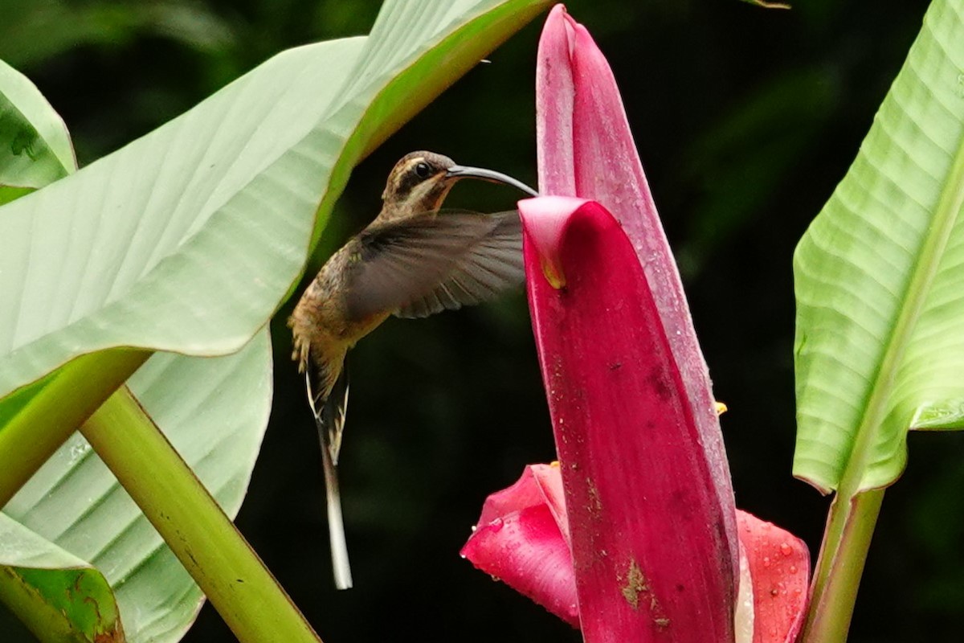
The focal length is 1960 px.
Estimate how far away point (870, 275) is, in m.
0.510
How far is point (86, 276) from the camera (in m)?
0.401
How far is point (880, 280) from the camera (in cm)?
51.0
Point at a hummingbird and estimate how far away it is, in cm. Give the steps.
Location: (400, 286)
Edges: (334, 579), (469, 167)
Span in the image = sqrt((469 - 334)**2 + (579 - 167)**2) = 434 px
Actual span ~ 14.5 cm
Depth = focal length * actual span / span in the image = 1960 * 14.5 / 434 = 65.5 cm
